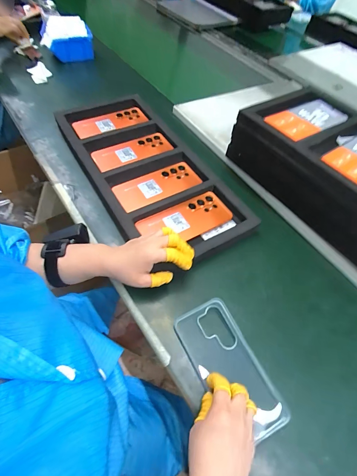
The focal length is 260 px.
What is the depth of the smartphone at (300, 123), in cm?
49.3
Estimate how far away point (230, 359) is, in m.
0.348
